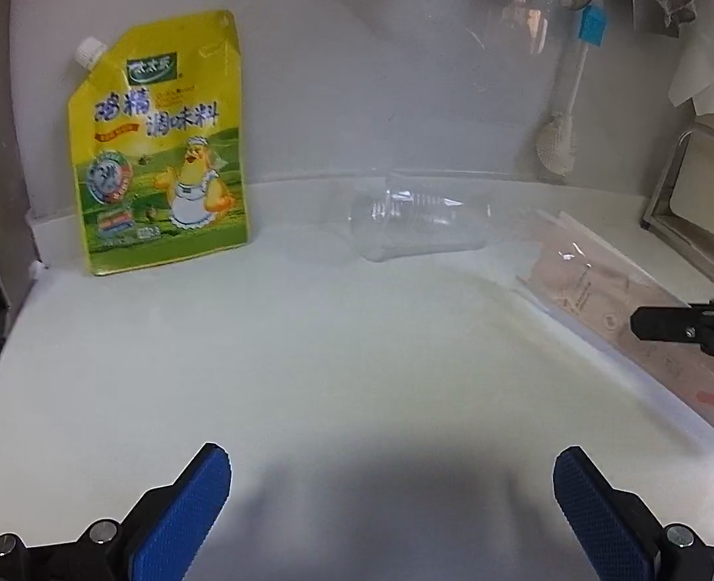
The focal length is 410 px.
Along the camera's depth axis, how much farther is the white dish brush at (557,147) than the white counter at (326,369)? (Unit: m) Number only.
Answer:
0.142
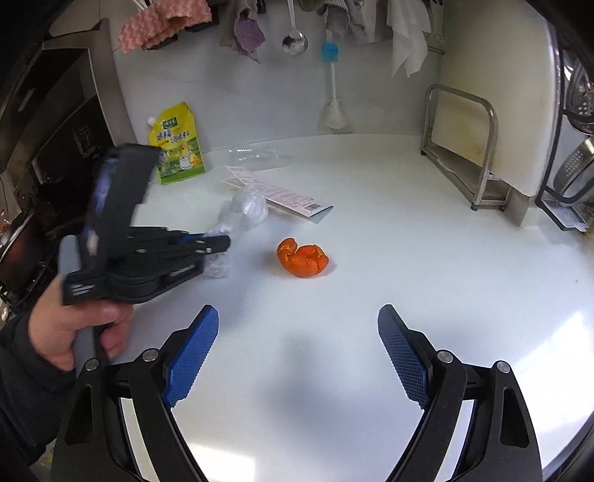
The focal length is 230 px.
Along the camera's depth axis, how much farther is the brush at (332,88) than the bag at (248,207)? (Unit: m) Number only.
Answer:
0.122
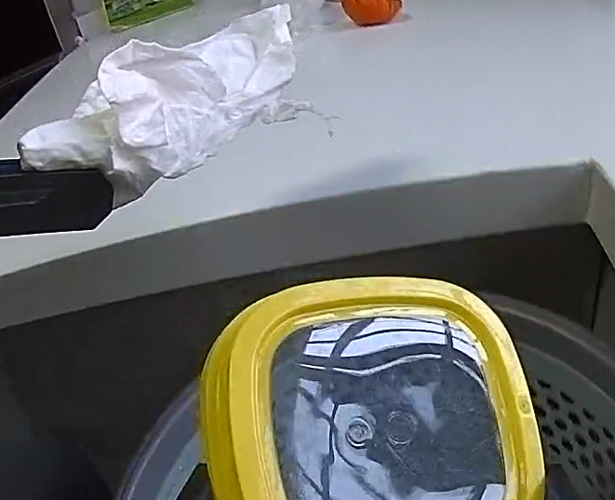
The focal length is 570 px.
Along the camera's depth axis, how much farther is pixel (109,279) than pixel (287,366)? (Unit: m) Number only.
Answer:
0.184
